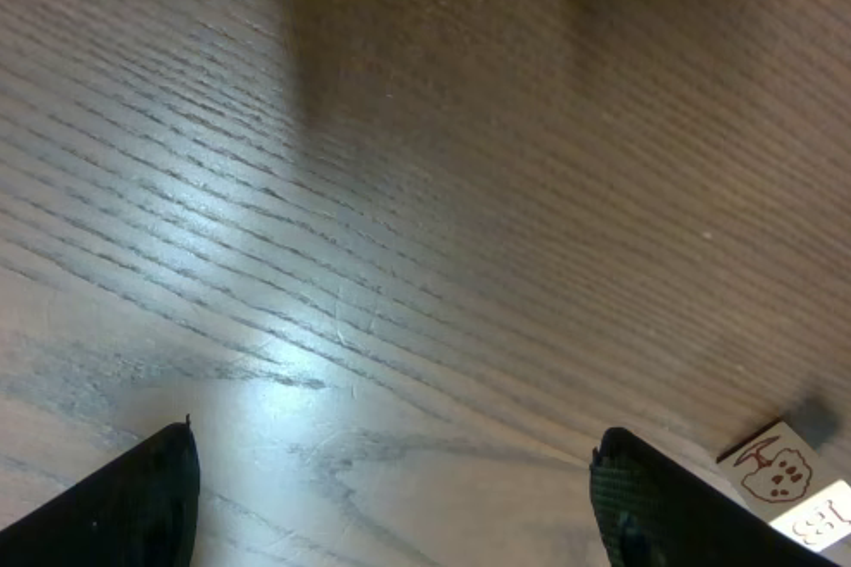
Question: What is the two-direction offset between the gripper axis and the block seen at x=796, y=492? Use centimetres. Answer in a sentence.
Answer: Aligning the claw with the block seen at x=796, y=492 in the end effector's frame takes 14.0 centimetres to the right and 8.6 centimetres down.

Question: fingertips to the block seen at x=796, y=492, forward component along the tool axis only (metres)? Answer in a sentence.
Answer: Counting only the direction the gripper points, the block seen at x=796, y=492 is ahead of the jaw tips by 0.067 metres.

